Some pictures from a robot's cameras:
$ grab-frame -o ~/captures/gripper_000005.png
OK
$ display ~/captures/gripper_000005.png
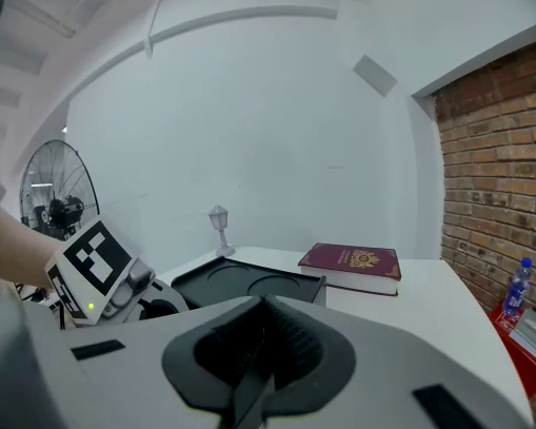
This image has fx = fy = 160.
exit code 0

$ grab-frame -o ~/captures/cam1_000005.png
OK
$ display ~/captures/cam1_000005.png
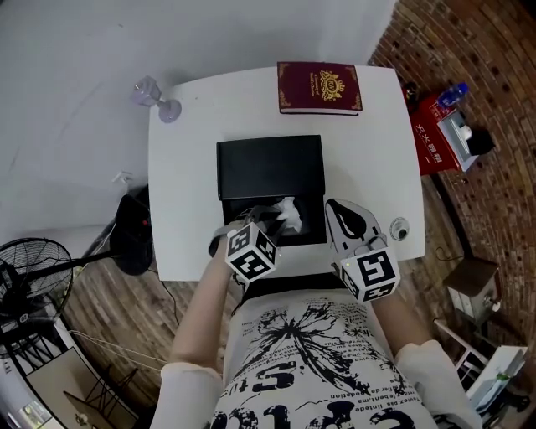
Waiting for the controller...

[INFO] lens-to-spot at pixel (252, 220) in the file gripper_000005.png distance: 0.863 m.
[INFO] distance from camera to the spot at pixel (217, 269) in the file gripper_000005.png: 0.342 m.
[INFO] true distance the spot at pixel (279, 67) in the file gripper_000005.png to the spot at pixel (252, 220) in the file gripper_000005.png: 0.892 m.
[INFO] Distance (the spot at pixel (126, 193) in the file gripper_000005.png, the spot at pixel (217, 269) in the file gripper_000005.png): 1.006 m.
